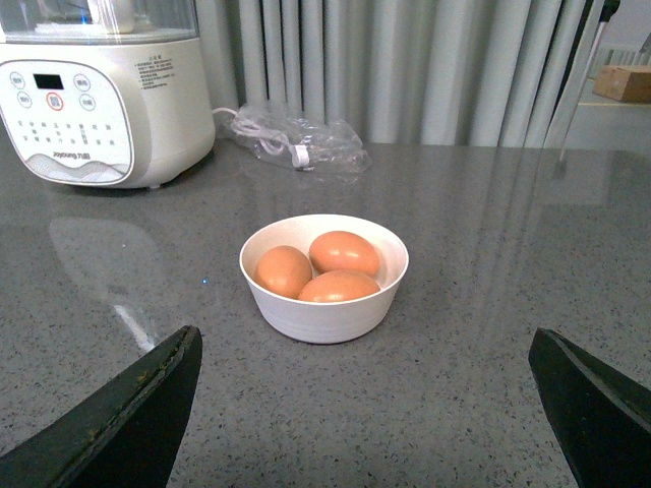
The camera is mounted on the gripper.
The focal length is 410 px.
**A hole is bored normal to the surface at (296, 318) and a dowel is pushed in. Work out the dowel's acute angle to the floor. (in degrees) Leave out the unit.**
16

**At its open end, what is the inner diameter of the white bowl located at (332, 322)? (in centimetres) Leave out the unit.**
11.0

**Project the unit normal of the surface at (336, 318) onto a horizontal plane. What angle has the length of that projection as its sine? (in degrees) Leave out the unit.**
74

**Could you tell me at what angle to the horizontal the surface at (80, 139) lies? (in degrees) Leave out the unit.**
89

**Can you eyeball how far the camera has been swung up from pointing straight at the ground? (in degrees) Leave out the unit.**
60

